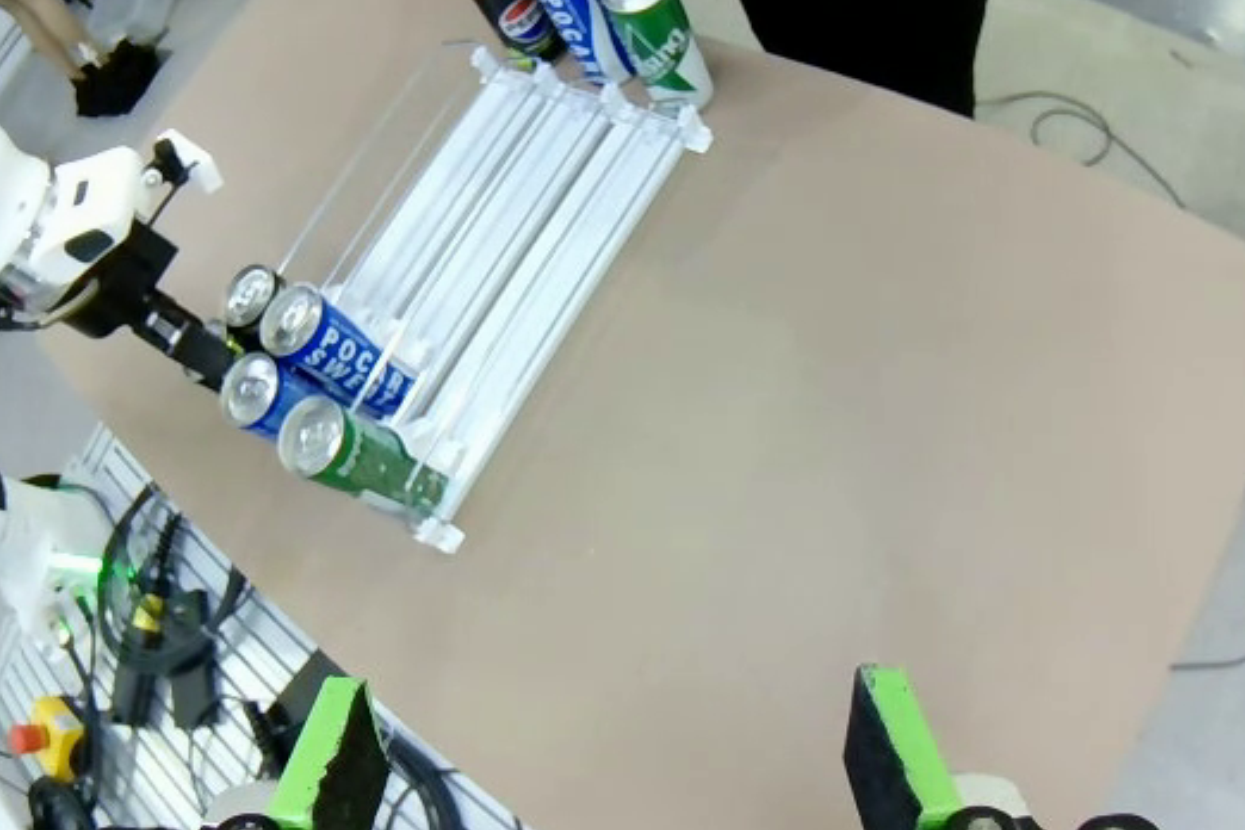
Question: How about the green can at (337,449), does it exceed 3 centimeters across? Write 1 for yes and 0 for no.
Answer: 1

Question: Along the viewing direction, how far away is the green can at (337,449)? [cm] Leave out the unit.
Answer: 50.8

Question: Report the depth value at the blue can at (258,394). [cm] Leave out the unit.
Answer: 54.0

